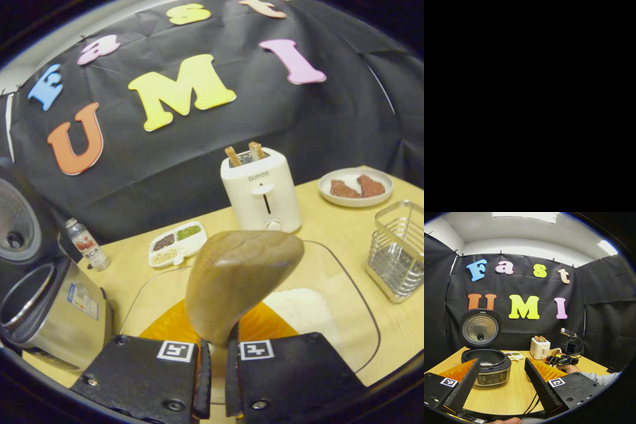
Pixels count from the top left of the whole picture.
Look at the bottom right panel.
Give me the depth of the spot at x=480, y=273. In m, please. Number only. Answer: 0.829
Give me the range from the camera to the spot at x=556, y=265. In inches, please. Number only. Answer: 43.5
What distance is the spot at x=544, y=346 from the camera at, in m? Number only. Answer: 0.639
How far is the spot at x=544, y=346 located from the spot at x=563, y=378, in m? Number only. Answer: 0.587
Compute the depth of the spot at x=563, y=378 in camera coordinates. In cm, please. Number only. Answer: 7.6
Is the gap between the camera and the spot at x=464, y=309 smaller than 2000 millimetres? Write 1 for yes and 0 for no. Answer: 1
